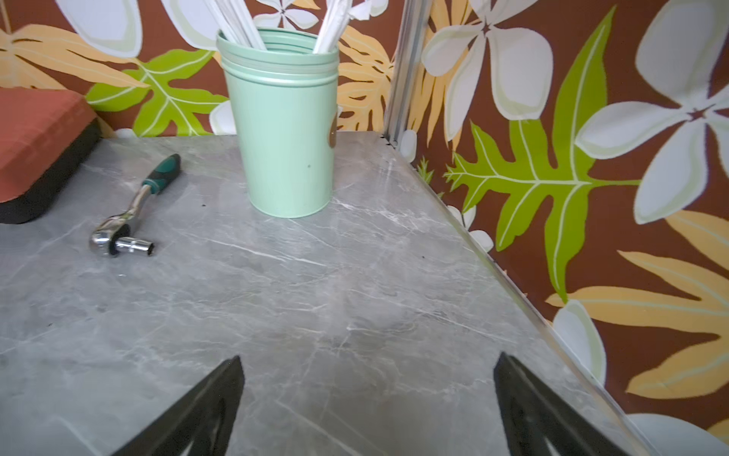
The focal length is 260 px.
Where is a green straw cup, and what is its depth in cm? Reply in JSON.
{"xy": [282, 81], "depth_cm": 20.7}
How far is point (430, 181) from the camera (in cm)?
47.6
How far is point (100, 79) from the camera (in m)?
0.351
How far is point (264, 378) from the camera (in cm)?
18.1
